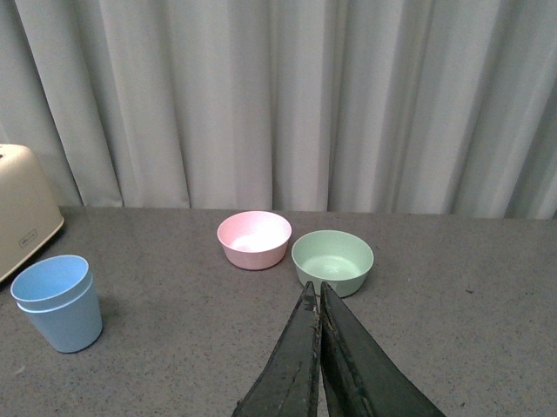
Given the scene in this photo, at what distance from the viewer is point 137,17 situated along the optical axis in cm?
52.6

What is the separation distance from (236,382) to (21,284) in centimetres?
26.3

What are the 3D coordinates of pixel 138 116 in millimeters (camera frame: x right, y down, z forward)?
(-245, -168, 603)

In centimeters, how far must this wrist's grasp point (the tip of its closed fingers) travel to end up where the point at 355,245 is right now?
45.2

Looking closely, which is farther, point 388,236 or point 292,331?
point 388,236

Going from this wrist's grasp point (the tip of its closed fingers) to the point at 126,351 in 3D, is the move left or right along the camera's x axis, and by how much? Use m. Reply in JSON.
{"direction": "left", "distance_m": 0.191}

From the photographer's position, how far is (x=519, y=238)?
63.1 cm

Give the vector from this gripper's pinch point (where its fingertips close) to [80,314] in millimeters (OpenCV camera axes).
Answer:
(-232, 94, 289)

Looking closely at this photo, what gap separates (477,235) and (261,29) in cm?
52.7

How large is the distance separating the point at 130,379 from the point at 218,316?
124 millimetres

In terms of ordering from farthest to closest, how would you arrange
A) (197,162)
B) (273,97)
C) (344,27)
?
(197,162) → (273,97) → (344,27)

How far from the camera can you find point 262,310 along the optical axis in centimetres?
47.1

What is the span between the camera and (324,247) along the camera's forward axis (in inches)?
22.01

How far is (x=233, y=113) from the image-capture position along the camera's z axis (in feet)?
1.994

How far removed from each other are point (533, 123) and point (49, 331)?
2.590 ft

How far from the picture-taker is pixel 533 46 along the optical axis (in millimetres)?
557

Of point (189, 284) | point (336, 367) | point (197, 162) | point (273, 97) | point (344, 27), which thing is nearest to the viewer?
point (336, 367)

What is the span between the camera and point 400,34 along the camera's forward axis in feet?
1.795

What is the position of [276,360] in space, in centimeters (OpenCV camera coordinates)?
(-0.1, 3.0, 6.9)

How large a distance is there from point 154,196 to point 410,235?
20.03 inches

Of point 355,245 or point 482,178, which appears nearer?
point 355,245

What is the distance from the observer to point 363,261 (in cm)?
51.7

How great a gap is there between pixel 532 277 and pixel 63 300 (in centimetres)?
64.4

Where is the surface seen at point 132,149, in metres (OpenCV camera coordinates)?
(-0.270, -0.116, 0.638)

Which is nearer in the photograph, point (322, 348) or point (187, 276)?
point (322, 348)

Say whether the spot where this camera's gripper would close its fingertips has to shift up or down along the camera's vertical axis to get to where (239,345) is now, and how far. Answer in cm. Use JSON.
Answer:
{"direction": "down", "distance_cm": 13.9}

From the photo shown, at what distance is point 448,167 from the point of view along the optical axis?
0.658 meters
